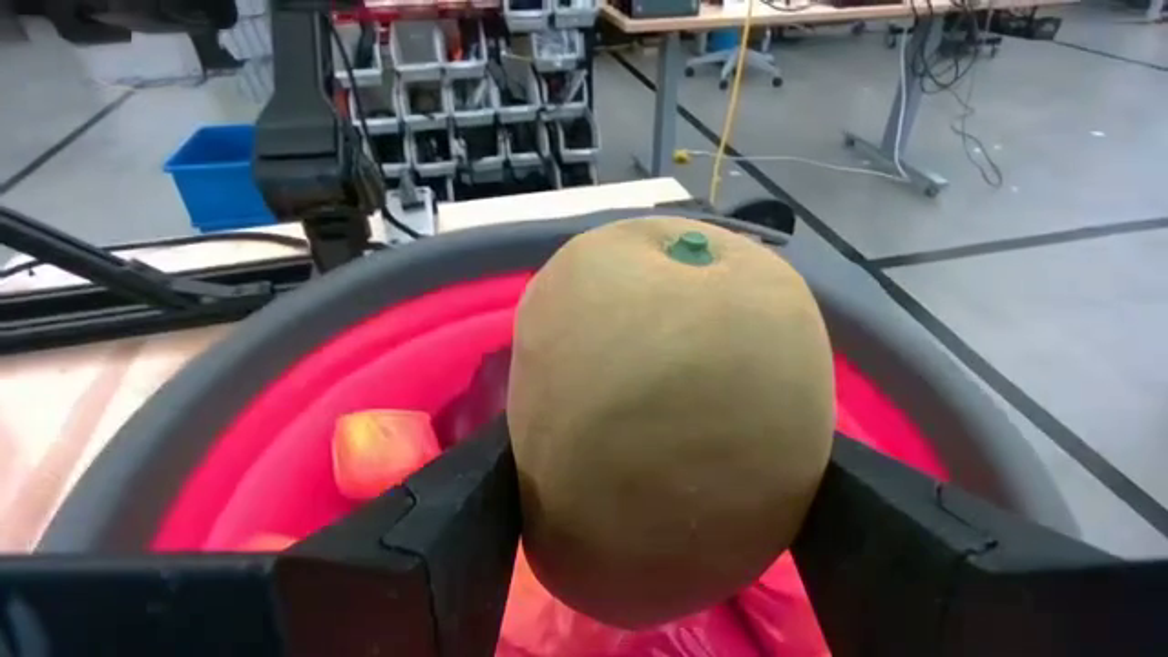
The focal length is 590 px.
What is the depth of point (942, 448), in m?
0.135
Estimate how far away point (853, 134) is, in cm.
312.7
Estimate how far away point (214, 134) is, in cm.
225.1
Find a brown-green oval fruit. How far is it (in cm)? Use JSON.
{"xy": [670, 398], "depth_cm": 7.4}
